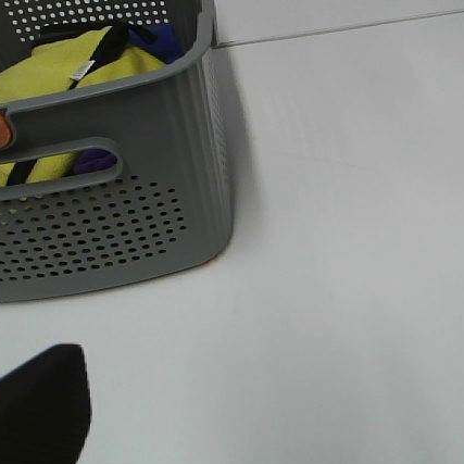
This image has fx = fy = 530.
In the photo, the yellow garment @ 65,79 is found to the left of the gripper.
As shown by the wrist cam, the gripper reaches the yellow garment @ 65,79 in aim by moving up.
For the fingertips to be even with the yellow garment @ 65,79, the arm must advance 36.8 centimeters.
